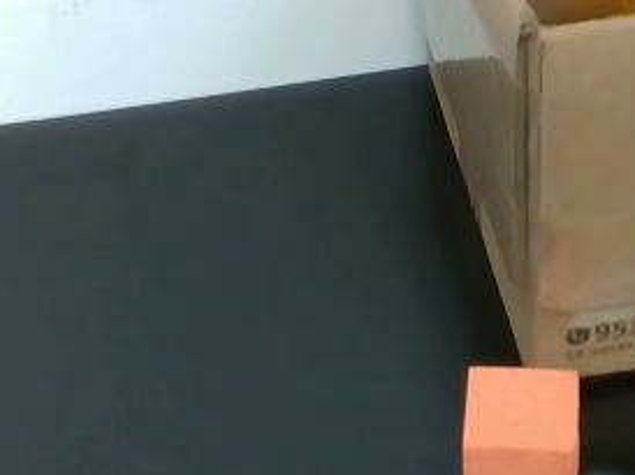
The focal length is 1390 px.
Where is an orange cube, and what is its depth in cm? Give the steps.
Position in the image: (522, 411)
Endpoints: (464, 444), (578, 444)
Apparent size = 578 − 464 = 114 px
True size ≈ 3.6 cm
Depth = focal length × true size ÷ apparent size = 1390 × 3.6 ÷ 114 = 43.9 cm
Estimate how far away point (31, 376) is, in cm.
53.7
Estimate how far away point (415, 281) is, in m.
0.560
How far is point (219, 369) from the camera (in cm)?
53.2
